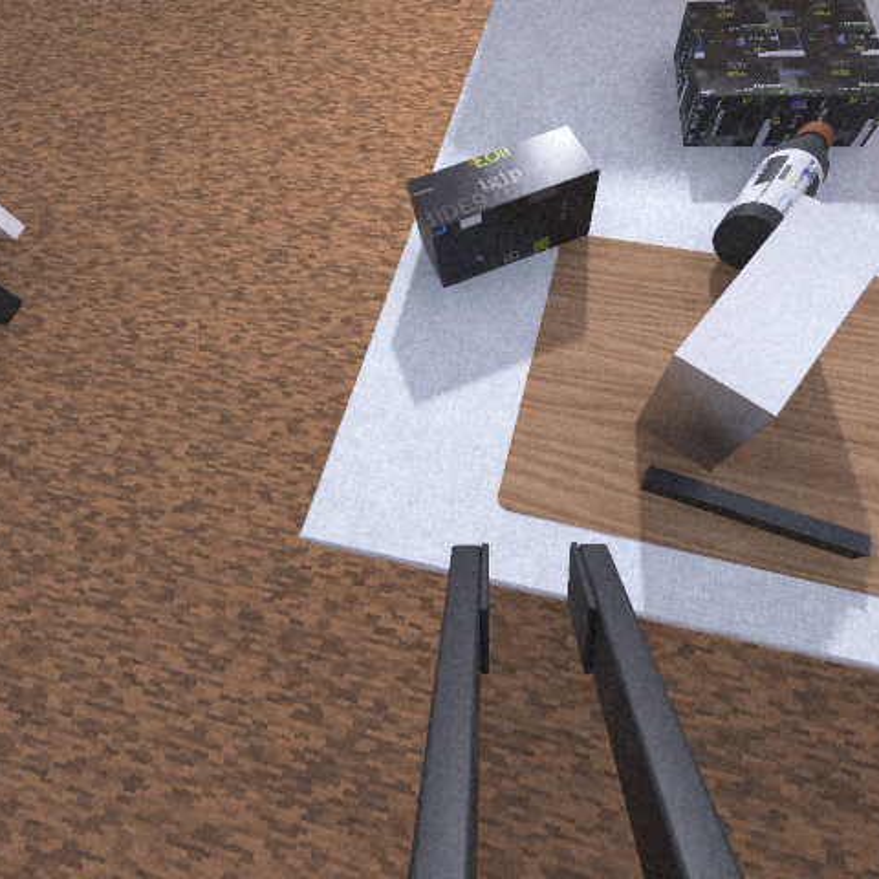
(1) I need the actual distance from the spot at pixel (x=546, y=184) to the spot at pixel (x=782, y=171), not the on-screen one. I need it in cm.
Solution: About 18.1 cm
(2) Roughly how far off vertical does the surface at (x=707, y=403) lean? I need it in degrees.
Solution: About 0°
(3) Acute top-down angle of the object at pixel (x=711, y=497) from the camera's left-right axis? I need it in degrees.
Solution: About 23°
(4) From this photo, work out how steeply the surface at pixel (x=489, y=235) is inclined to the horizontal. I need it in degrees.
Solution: About 90°
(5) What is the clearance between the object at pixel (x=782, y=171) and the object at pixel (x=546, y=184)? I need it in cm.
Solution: About 9.7 cm
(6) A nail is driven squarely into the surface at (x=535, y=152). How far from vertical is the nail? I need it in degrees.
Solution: About 0°
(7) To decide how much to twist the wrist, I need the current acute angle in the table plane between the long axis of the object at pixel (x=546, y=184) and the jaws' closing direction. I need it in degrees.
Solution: About 22°
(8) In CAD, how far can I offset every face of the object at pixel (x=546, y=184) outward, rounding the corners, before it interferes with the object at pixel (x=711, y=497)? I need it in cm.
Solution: About 20.9 cm
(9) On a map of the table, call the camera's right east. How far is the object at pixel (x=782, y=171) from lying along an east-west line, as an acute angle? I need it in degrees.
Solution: About 52°
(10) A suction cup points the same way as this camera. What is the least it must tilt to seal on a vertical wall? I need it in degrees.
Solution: About 66°
